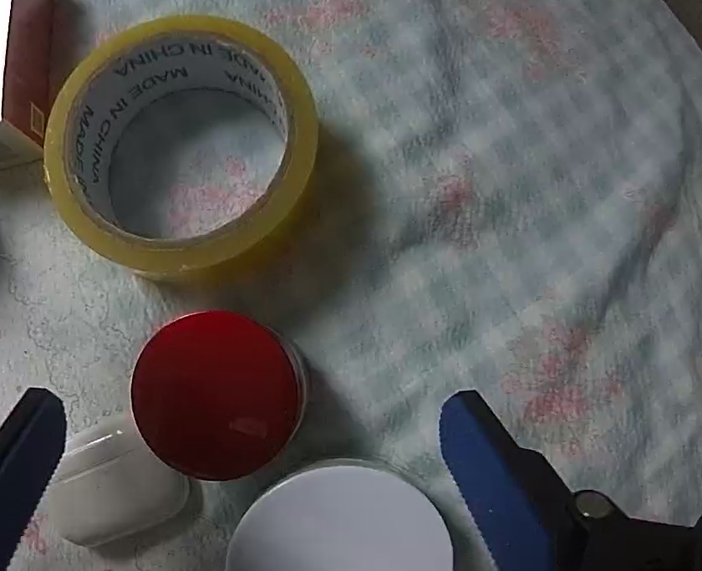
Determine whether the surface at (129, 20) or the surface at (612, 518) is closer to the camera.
The surface at (612, 518).
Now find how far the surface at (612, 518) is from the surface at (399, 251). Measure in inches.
5.2 in.
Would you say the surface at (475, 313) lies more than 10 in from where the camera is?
No.
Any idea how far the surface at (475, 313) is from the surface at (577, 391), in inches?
2.1 in.
